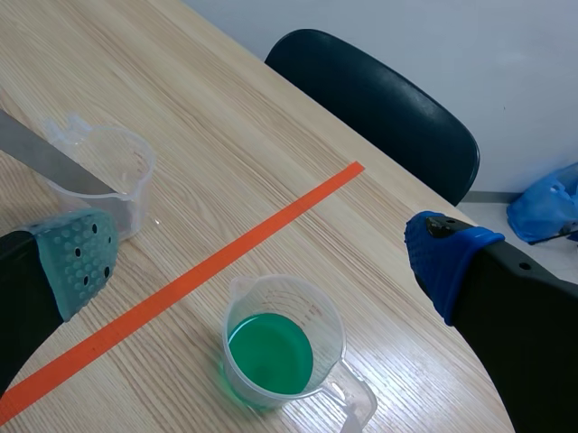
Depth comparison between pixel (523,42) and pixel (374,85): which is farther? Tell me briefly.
Between pixel (523,42) and pixel (374,85), the greater distance from the camera belongs to pixel (523,42).
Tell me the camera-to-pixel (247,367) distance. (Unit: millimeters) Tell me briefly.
In camera coordinates, pixel (247,367) has a depth of 304 mm.
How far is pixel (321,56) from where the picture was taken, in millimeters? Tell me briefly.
From the lens, pixel (321,56) is about 641 mm away.
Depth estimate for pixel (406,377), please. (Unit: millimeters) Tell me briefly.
In this image, the depth of pixel (406,377) is roughly 354 mm.
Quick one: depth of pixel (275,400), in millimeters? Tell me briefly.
From the viewpoint of this photo, pixel (275,400) is 258 mm away.
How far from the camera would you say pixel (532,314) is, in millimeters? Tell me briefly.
The camera sees pixel (532,314) at a depth of 69 mm.
